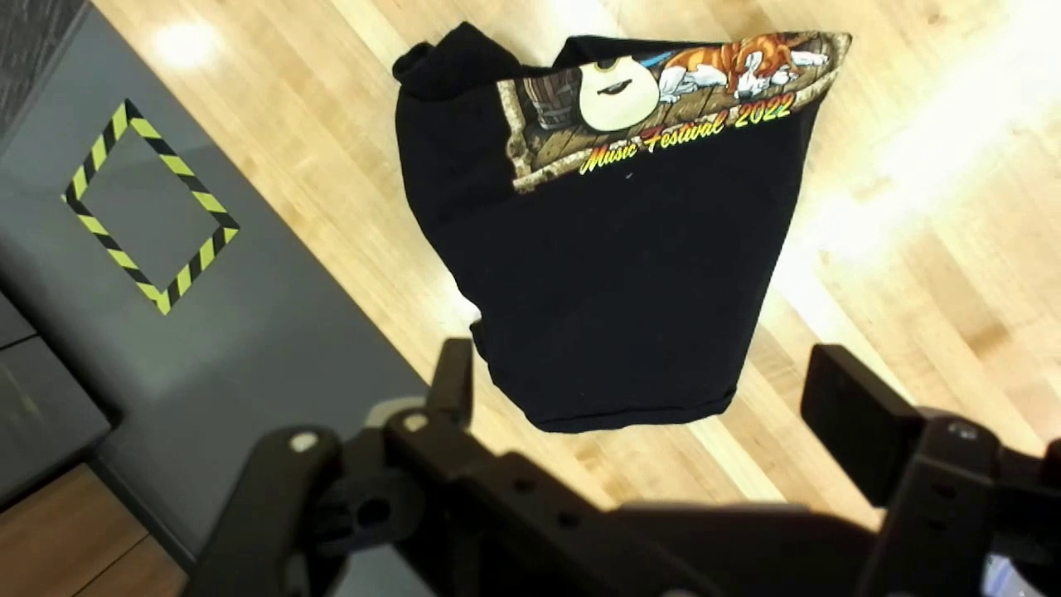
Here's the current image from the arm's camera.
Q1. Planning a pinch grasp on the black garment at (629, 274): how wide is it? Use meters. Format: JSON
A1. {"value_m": 0.280}

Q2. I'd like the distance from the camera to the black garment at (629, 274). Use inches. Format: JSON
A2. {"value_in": 18.8}

